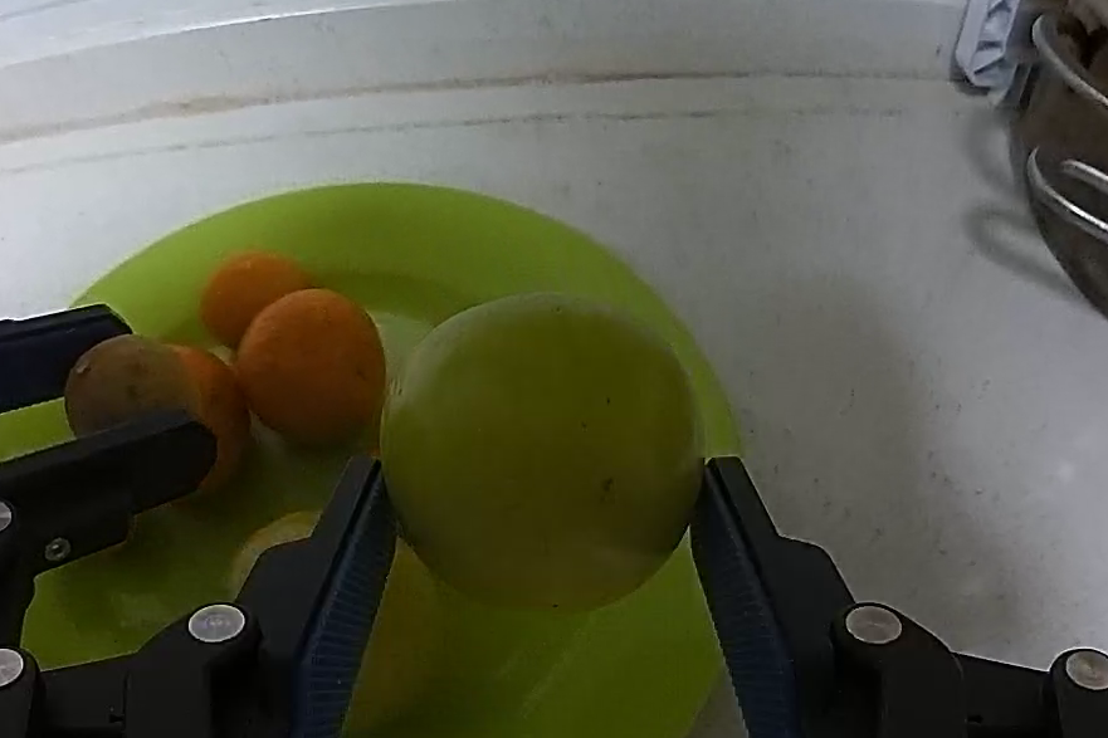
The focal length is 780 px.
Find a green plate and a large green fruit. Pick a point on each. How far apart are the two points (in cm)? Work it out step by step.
Green plate: pixel (548, 721), depth: about 14.8 cm
Large green fruit: pixel (542, 425), depth: about 9.8 cm
Gap in the image plane: about 7.8 cm
Depth gap = 14.8 - 9.8 = 5.0 cm
Total distance = sqrt(gap in the image plane^2 + depth gap^2) = sqrt(7.8^2 + 5.0^2) = 9.3 cm
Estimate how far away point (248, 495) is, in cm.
19.5
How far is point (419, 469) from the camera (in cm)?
10.4
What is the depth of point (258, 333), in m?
0.193
